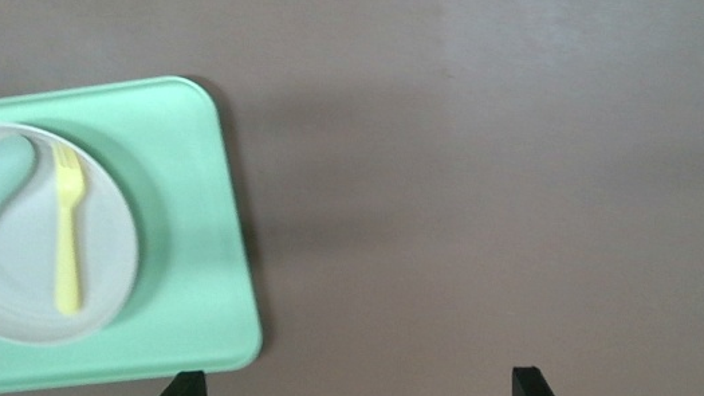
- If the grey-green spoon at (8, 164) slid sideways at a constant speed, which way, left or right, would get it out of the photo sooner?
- left
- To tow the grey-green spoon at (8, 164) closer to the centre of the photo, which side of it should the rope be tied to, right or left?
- right
